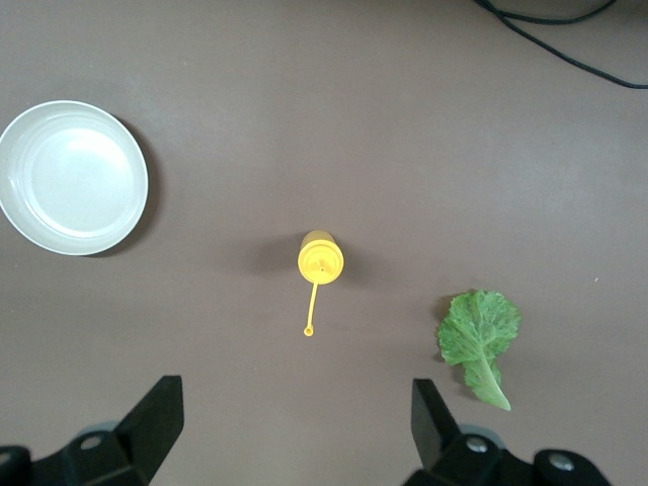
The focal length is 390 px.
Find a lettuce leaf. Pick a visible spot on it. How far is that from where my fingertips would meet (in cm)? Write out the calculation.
Where the fingertips would meet: pixel (300, 387), depth: about 16.4 cm
Lettuce leaf: pixel (480, 339), depth: about 54.9 cm
Forward = object depth - fingertip depth = 54.9 - 16.4 = 38.5 cm
Right of the fingertips: about 22.7 cm
Down from the fingertips: about 7.4 cm
Straight-line distance = sqrt(forward^2 + right^2 + down^2) = sqrt(38.5^2 + 22.7^2 + 7.4^2) = 45.3 cm
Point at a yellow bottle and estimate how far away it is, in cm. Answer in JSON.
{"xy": [320, 258], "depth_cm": 39.8}
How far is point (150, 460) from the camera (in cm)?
12.2
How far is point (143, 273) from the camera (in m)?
0.550
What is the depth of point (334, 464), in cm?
59.4
